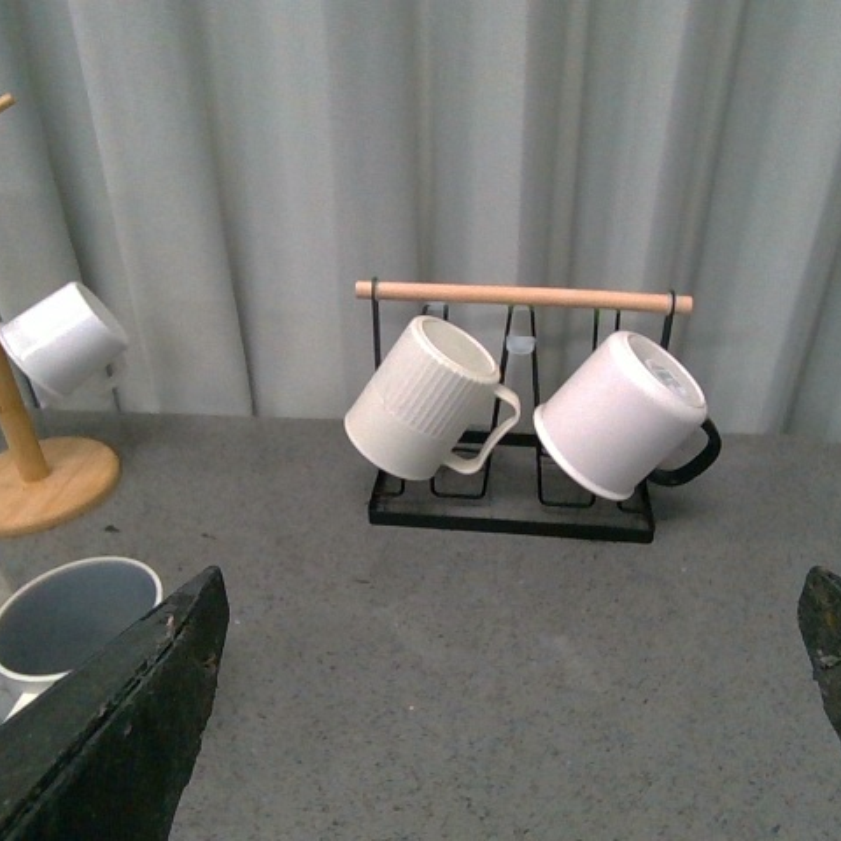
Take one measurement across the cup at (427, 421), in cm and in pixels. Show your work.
True span ≈ 11.5 cm
Edges: (390, 474), (482, 345)
Span in pixels = √((482 − 390)² + (474 − 345)²) = 158 px
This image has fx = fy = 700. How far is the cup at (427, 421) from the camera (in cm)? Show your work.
Distance from the camera = focal length × true span ÷ span in pixels = 700 × 11.5 ÷ 158 = 50.9 cm
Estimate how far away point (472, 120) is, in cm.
56.7
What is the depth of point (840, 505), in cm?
58.4
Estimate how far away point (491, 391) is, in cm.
49.2
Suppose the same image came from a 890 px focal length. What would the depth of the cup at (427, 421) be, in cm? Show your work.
Distance from the camera = focal length × true span ÷ span in pixels = 890 × 11.5 ÷ 158 = 64.8 cm
